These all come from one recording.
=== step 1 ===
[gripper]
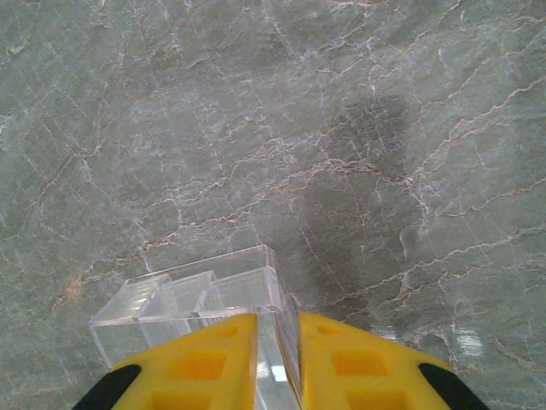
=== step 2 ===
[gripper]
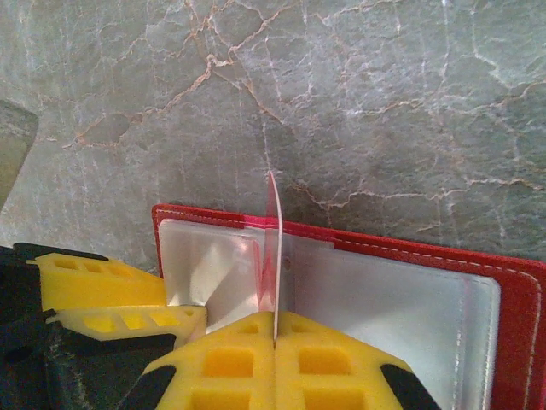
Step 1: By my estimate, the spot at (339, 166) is fifteen centimetres from the camera.
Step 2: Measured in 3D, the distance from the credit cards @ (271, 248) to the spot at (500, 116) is eight centimetres.
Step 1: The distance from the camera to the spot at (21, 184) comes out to twenty centimetres.
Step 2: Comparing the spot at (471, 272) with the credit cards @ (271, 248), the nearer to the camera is the spot at (471, 272).
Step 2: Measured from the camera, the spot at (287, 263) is twelve centimetres away.
